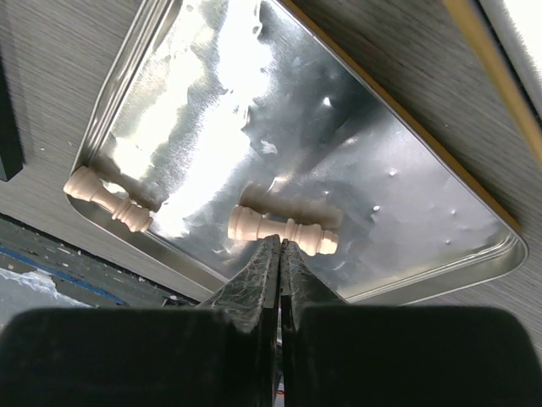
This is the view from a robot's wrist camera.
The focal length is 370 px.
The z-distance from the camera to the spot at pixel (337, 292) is 24 centimetres.
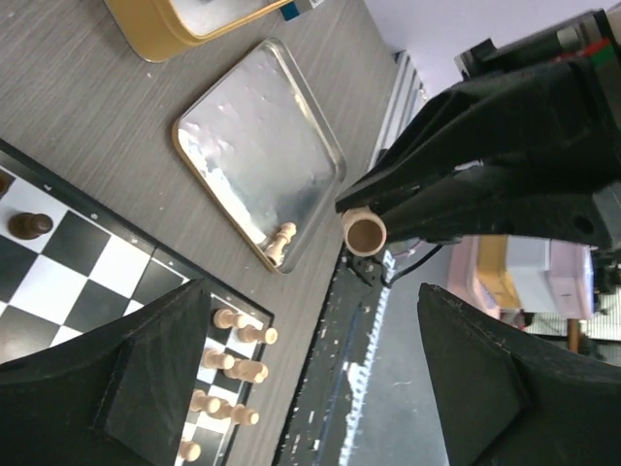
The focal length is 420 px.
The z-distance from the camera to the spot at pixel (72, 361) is 7 centimetres.
